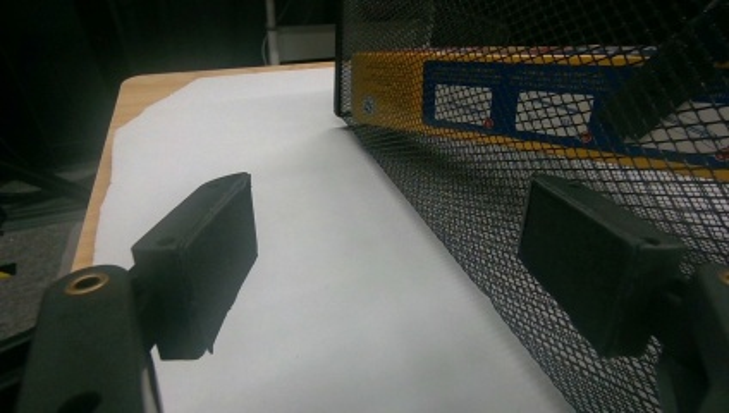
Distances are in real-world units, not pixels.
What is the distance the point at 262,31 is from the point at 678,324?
1850 millimetres

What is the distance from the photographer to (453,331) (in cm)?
18.2

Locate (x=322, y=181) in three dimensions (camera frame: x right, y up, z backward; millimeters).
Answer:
(-31, 19, -274)

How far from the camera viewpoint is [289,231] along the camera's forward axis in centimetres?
23.1

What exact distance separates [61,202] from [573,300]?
5.658 ft

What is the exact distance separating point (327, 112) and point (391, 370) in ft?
0.86

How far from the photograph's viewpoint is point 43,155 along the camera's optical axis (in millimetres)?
1384

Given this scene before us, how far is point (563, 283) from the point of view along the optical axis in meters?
0.09

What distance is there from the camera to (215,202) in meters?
0.09

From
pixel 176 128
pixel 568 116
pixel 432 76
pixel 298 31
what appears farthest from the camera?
pixel 298 31

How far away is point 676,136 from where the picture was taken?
0.15 meters

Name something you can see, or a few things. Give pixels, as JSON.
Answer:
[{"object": "mesh wall", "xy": [516, 172]}]

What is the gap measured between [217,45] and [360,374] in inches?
69.24

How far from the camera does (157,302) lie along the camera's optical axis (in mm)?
72

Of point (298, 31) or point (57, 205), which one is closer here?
point (57, 205)

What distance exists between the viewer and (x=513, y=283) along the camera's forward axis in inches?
7.69

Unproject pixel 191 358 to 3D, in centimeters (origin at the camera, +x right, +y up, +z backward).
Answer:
(-3.6, -3.2, -7.8)

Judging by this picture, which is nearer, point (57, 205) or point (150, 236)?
point (150, 236)
